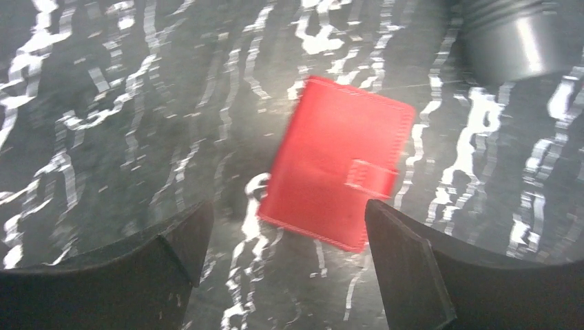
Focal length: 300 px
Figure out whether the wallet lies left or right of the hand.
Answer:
Right.
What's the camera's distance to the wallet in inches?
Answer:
8.0 inches.
